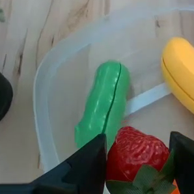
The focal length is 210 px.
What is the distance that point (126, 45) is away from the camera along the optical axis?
0.225 m

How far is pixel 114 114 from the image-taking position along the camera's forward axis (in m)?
0.160

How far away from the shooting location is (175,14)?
225 mm

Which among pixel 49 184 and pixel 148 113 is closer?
pixel 49 184

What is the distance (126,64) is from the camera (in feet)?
0.705

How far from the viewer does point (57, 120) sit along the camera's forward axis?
8.31 inches

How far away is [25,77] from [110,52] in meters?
0.099

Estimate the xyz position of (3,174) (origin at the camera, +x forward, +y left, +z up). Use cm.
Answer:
(20.4, 8.8, -7.3)

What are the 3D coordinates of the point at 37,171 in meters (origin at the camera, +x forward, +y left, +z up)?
(0.195, 0.053, -0.068)

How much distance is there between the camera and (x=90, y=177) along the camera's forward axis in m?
0.069

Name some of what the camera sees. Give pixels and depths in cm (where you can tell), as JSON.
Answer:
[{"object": "clear tub", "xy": [47, 91]}, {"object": "strawberry", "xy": [132, 157], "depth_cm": 9.3}]

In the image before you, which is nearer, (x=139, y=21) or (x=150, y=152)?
(x=150, y=152)

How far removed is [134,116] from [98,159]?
11.1cm

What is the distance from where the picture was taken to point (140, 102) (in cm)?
18.6

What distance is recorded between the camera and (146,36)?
22.3 centimetres

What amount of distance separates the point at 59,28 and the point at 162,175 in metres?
0.221

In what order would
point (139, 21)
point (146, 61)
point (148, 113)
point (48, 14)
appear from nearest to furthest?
point (148, 113) < point (146, 61) < point (139, 21) < point (48, 14)

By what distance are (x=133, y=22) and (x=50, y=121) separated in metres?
0.139
